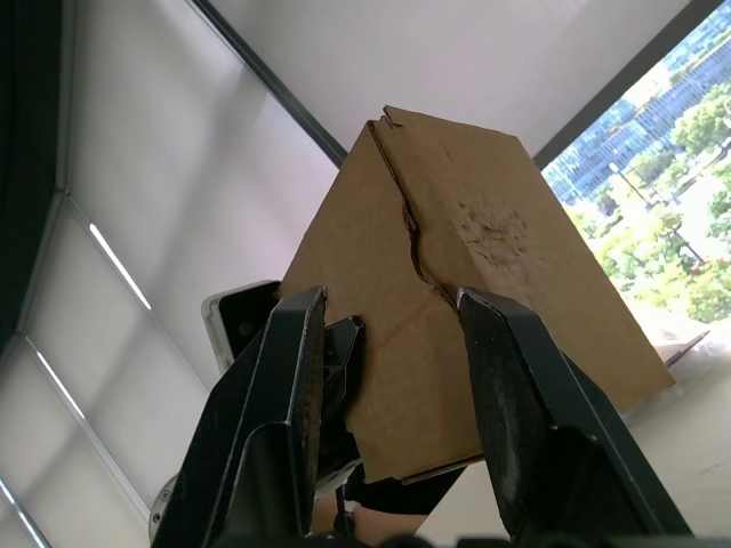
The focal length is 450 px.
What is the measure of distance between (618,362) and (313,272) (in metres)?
0.106

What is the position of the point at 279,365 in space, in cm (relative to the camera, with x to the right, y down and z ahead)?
(-1.3, 1.4, 6.9)

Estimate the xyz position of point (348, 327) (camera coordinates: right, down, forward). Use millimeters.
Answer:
(-6, 17, 142)

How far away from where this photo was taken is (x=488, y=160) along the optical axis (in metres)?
0.151

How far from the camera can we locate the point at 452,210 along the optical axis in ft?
0.393

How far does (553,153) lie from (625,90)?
0.471ft

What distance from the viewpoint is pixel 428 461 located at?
121 millimetres

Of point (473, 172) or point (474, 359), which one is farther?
point (473, 172)

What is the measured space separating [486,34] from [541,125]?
192mm

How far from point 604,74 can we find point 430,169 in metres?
0.769

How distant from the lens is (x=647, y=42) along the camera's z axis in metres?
0.678

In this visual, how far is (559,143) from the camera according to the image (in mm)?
790

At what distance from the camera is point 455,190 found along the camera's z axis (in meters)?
0.126

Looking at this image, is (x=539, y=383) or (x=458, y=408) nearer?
(x=539, y=383)

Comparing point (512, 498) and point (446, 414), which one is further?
point (446, 414)

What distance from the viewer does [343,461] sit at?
0.172 m

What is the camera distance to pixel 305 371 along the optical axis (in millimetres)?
71

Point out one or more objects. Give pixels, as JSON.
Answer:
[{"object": "box", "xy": [482, 283]}]
